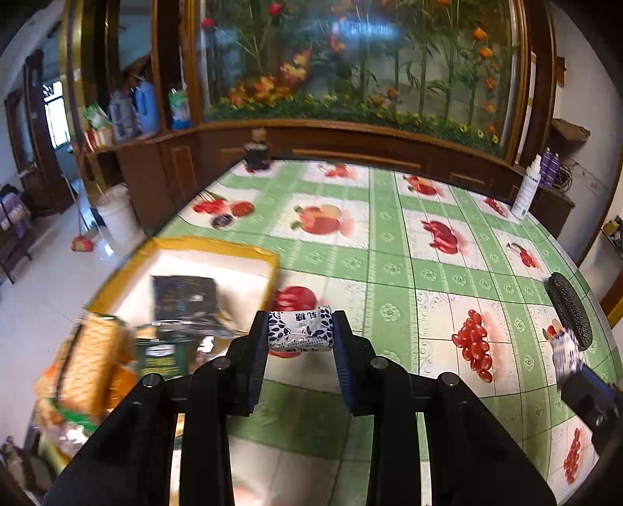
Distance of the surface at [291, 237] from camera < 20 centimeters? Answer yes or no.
No.

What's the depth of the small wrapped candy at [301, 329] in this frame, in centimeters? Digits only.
11.4

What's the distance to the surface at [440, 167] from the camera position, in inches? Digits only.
40.8

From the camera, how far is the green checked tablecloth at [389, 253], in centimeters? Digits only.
30.9

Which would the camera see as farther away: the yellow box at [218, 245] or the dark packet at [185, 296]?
yellow box

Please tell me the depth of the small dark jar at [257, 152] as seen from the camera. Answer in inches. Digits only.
19.3

